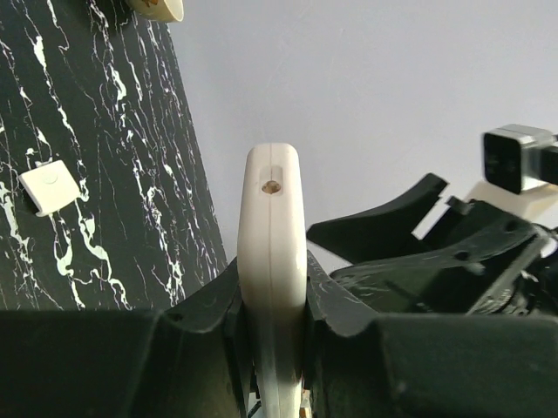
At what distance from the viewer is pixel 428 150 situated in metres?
0.73

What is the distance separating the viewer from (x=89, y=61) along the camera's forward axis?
36.2 centimetres

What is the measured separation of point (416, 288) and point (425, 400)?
19.6 cm

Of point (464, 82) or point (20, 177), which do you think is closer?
point (20, 177)

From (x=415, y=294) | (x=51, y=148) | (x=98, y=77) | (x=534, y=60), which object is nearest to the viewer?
(x=415, y=294)

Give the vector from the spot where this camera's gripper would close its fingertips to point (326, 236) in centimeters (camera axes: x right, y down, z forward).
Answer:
(3.9, 0.0, 12.7)

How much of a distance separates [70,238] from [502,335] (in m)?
0.32

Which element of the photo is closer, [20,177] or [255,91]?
[20,177]

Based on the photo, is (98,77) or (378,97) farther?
(378,97)

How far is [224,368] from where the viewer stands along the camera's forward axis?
6.5 centimetres

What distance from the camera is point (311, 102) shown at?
720mm

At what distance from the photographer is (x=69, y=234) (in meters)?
0.29

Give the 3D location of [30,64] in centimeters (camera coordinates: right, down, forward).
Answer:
(-20.6, -12.2, 27.7)

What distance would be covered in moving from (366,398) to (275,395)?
0.256 feet

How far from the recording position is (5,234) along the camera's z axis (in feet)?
0.75

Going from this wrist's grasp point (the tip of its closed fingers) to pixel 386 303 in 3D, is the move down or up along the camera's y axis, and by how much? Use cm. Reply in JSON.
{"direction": "down", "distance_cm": 3.8}

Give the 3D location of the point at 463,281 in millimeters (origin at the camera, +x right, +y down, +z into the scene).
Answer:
(114, 43, 211)

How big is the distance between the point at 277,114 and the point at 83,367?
28.86 inches

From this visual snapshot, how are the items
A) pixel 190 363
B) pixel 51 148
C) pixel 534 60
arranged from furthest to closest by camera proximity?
pixel 534 60
pixel 51 148
pixel 190 363

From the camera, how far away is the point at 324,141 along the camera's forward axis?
2.415 feet

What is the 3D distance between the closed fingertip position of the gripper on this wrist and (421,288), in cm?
11.2

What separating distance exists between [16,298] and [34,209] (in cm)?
6.7

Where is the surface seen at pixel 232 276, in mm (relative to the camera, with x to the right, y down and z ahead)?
(-15, 20, 107)

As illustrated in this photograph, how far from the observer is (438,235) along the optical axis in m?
0.27

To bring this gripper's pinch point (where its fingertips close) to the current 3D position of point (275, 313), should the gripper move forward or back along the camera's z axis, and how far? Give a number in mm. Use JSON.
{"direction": "back", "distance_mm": 64}

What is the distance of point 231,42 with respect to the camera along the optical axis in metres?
0.70

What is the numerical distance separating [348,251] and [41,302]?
9.33 inches
